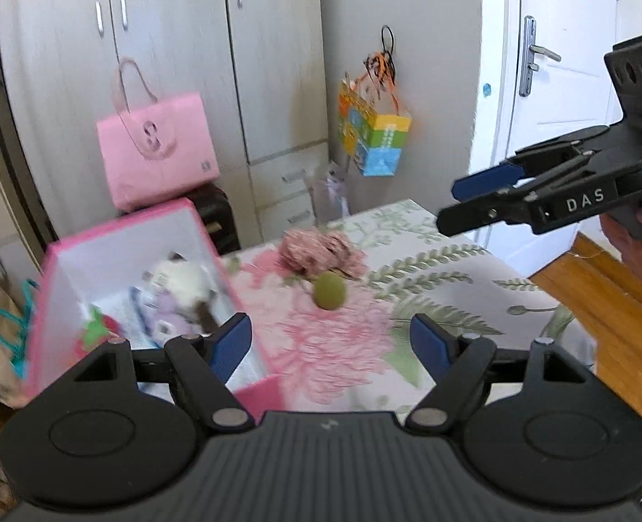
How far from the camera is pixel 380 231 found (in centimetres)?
52.1

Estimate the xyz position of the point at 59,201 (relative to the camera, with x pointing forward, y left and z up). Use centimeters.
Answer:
(78.6, 79.2, 16.3)

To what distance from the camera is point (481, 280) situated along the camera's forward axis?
1.384ft

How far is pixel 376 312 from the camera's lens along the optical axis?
39.4 centimetres

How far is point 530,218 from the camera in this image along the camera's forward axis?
14.4 centimetres

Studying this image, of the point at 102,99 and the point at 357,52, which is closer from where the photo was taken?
the point at 102,99

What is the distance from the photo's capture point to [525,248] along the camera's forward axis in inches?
44.56

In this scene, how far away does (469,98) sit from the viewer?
0.664 m

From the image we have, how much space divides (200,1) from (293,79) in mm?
434

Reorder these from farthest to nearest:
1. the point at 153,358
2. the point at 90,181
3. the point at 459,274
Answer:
the point at 90,181
the point at 459,274
the point at 153,358

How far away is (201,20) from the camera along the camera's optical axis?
764 millimetres

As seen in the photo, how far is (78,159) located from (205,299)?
780 millimetres

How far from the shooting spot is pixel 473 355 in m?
0.087

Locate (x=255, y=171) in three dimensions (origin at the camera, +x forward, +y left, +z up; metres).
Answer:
(1.162, 0.235, 0.318)

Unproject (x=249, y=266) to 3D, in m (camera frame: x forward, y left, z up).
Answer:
(0.466, 0.100, -0.009)

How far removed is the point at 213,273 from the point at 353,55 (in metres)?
0.934

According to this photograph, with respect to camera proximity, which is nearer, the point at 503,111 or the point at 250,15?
the point at 503,111

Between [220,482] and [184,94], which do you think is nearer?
[220,482]

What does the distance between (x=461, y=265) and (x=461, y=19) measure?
0.575 metres

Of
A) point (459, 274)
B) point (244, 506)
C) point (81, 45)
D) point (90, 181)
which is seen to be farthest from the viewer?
point (90, 181)

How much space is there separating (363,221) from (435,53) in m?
0.509

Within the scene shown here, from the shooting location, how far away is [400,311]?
392 mm

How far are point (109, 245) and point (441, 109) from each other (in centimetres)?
77.3
